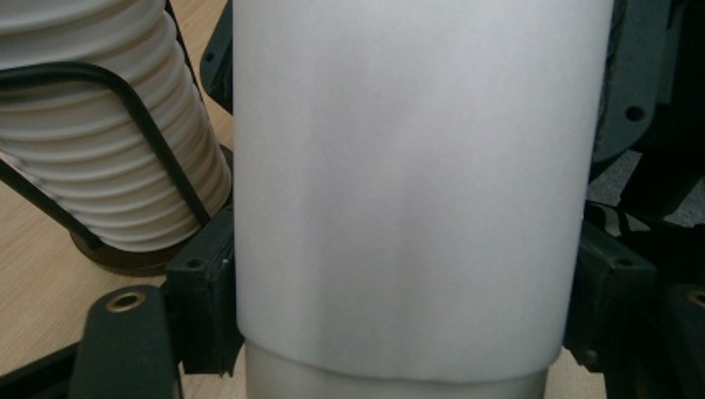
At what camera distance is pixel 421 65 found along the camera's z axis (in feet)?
0.164

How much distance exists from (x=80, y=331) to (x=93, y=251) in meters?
0.044

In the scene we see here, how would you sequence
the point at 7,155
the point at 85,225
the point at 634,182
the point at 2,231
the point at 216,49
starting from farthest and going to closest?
the point at 634,182
the point at 2,231
the point at 85,225
the point at 7,155
the point at 216,49

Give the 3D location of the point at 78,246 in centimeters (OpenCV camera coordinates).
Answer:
(-16.0, 2.7, 20.9)

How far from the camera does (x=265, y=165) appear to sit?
0.198 ft

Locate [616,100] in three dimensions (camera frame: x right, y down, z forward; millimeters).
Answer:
(51, -19, 69)

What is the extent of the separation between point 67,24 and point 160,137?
5.0 centimetres

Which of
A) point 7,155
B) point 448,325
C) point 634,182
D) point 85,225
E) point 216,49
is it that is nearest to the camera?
point 448,325

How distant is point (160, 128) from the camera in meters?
0.158

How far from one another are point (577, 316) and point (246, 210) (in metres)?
0.067

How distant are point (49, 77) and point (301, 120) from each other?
11.3 centimetres

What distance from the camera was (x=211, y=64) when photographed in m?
0.096

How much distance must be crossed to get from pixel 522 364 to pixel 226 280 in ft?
0.184

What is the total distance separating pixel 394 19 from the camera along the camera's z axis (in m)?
0.050

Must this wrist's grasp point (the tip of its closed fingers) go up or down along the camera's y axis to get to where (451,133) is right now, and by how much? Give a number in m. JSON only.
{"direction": "up", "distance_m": 0.017}

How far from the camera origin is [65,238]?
0.732 ft

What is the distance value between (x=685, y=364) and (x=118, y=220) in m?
0.212

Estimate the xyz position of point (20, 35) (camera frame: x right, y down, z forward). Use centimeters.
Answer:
(-10.3, -5.1, 11.2)

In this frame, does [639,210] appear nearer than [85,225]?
No

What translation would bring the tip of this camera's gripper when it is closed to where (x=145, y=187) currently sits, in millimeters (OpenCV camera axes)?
(-108, -14, 58)

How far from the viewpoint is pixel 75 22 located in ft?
0.381

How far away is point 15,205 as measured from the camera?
0.776ft

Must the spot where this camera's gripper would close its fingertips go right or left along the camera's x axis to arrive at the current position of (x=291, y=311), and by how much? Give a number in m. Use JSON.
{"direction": "left", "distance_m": 0.020}

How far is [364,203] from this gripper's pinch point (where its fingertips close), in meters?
0.060

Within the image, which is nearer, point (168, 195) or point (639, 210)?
point (168, 195)

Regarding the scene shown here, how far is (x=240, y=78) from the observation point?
63mm
